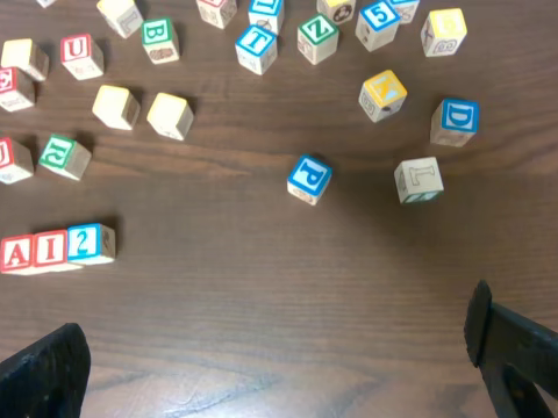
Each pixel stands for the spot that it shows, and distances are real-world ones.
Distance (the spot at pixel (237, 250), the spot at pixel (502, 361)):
27.4 centimeters
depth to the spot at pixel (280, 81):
38.5 centimeters
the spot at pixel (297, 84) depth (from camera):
38.4 centimeters
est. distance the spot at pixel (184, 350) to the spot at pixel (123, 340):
5.5 centimeters
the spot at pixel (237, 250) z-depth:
34.3 centimeters
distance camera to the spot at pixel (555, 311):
31.8 centimeters
